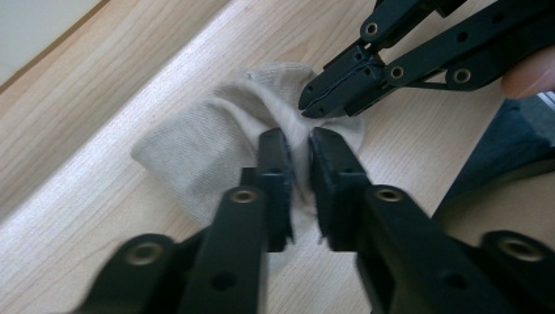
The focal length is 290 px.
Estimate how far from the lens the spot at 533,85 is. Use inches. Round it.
3 inches
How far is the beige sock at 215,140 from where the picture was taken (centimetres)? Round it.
12 centimetres
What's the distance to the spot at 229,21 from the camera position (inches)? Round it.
6 inches
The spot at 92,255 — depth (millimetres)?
131 millimetres
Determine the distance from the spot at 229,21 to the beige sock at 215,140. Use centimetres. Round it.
8 centimetres
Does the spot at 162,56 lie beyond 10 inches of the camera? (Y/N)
N
